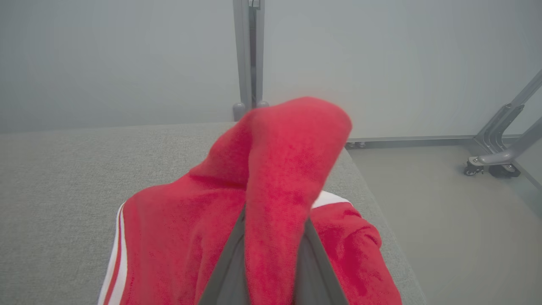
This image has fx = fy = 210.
Point (421, 83) sits 617 millimetres from the camera.
In camera coordinates, point (193, 97) has a depth of 579 millimetres.
The depth of point (228, 79) is 557 millimetres.
In this image, point (202, 111) is behind point (253, 39) by roughly 121 millimetres.
